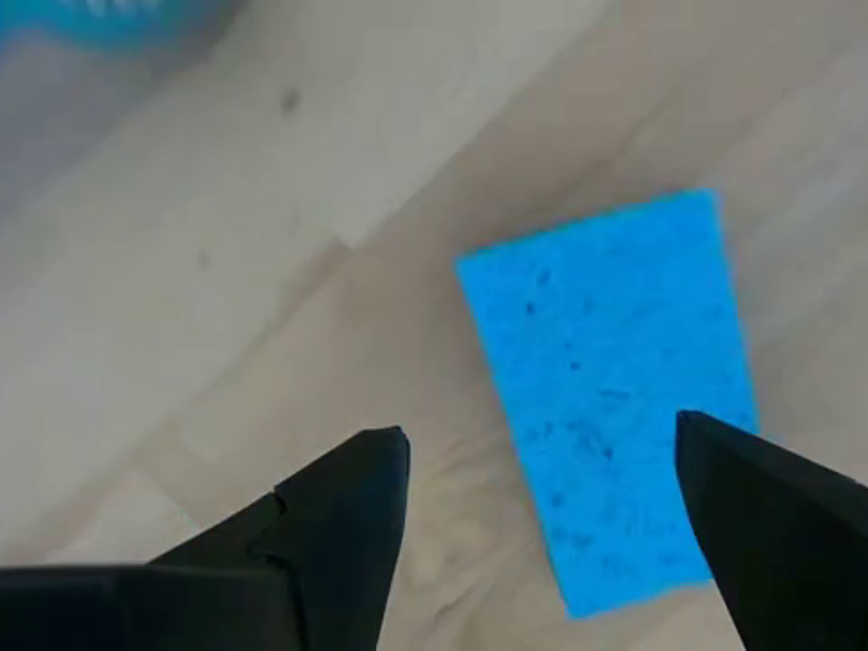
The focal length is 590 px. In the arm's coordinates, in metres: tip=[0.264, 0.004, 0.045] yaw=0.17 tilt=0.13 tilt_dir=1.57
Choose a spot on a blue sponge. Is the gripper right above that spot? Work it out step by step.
Blue sponge: at (599, 297)
Where the gripper would land: (520, 379)
Offset right in the image ≈ 0.018 m
Offset up in the image ≈ 0.020 m
Image right, in the arm's axes = (cos(yaw), sin(yaw)) = (cos(0.17), sin(0.17)) = (0.986, 0.169)
Image up, in the arm's axes = (-sin(yaw), cos(yaw)) = (-0.169, 0.986)
Move = offset right * image right + offset up * image up = 0.018 * (0.986, 0.169) + 0.020 * (-0.169, 0.986) = (0.014, 0.023) m
New position = tip + move = (0.264, 0.004) + (0.014, 0.023) = (0.278, 0.027) m
Length of the move = sqrt(0.014^2 + 0.023^2) = 0.027 m
Lined up (within 0.02 m)? 0.027 >= 0.02, so no
